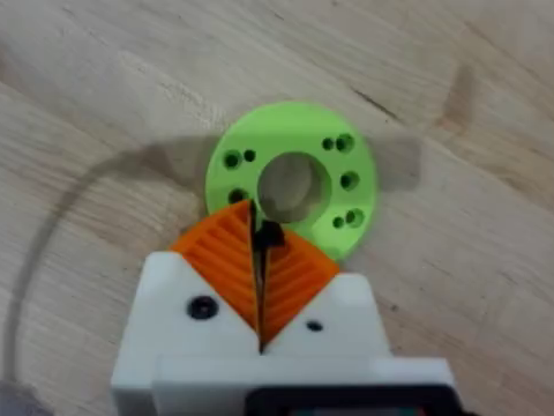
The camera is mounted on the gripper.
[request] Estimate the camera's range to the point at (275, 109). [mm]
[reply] 197
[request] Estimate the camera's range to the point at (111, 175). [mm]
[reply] 213
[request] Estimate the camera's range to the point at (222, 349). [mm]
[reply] 118
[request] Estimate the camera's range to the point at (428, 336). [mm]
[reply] 249
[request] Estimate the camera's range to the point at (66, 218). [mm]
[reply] 210
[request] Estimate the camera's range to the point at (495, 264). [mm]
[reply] 254
